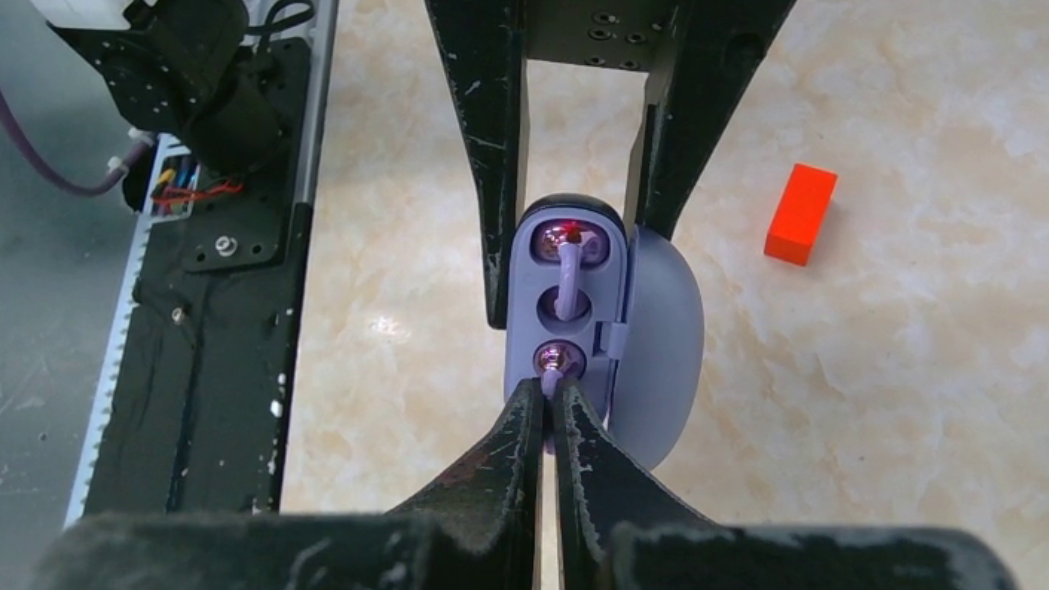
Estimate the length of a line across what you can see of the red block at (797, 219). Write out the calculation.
Actual span ≈ 5.5 cm
Edge pixels: (783, 259), (817, 169)
Apparent span = √((817 - 783)² + (259 - 169)²) = 96 px
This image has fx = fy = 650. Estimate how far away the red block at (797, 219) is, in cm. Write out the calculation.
Depth = focal length × actual span / apparent span = 650 × 5.5 / 96 = 37.2 cm
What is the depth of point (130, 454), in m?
0.381
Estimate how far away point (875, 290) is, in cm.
35.7
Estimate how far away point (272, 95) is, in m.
0.475
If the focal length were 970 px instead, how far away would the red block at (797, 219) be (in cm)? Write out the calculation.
Depth = focal length × actual span / apparent span = 970 × 5.5 / 96 = 55.6 cm
